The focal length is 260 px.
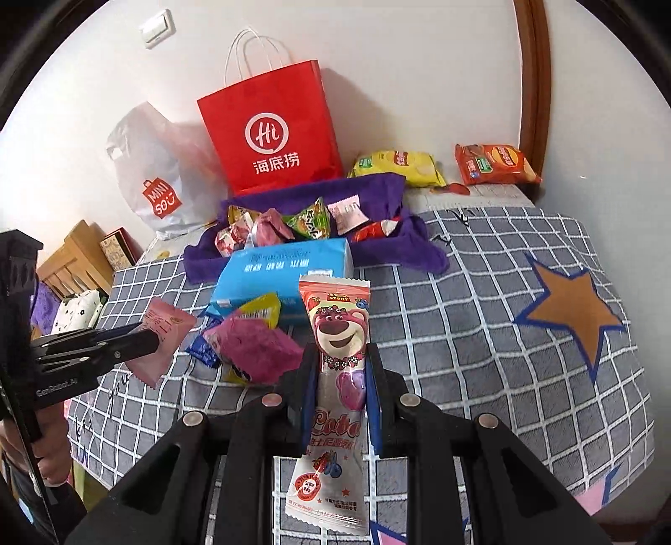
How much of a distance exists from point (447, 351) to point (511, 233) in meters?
0.23

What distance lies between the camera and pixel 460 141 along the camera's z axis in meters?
0.48

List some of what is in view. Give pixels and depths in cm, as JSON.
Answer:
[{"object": "long bear lollipop packet", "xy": [338, 336], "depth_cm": 11.0}, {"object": "bed", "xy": [482, 319], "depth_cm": 24.7}]

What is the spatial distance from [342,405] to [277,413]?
3.3 cm

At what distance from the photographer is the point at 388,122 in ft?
1.54

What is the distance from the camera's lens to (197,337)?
279 millimetres

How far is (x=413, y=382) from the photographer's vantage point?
8.76 inches

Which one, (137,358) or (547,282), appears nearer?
(137,358)

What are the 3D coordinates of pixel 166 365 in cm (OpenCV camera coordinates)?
(-14.3, 6.5, 16.9)

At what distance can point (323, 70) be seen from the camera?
1.265 ft

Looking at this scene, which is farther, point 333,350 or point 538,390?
point 538,390

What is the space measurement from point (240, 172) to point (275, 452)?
1.699 ft

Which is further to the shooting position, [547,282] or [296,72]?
[296,72]

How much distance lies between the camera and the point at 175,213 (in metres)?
0.47

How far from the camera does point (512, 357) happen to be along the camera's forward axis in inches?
8.22

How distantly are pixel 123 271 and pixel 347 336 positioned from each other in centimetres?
59.0

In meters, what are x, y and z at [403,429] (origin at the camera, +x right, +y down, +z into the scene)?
(0.019, 0.045, 0.070)

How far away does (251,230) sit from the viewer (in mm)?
356
